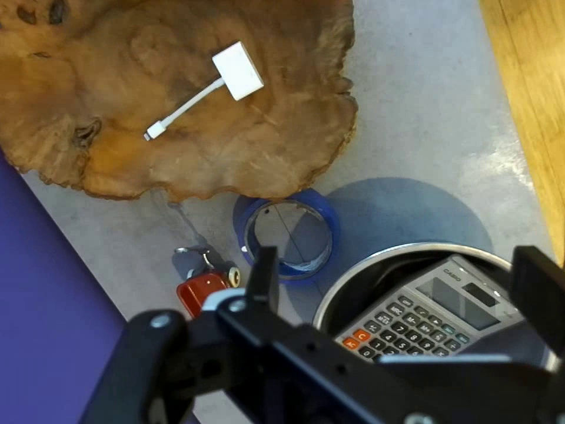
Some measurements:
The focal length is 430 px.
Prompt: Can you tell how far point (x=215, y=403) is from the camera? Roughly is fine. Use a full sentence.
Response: Measured from the camera, point (x=215, y=403) is 526 millimeters away.

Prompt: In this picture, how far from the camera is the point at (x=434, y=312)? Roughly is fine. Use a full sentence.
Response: Seen from the camera, the point at (x=434, y=312) lies at a depth of 357 millimeters.

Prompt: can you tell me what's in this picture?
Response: a gripper hovers over a grey surface with a wooden slab holding a white adapter, a roll of blue tape, a red item with a metal clip, and a round metal-rimmed container with a calculator in it.

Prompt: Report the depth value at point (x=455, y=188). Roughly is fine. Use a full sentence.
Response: In this image, the depth of point (x=455, y=188) is roughly 377 millimeters.

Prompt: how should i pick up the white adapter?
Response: grip the square block, don't tug the cable

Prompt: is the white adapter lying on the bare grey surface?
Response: no, it's lying on the slab of wood.

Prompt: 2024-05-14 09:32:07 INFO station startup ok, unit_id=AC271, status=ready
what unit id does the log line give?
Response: the unit id in the log is AC271.

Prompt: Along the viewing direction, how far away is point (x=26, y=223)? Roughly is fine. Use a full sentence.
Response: The camera sees point (x=26, y=223) at a depth of 459 millimeters.

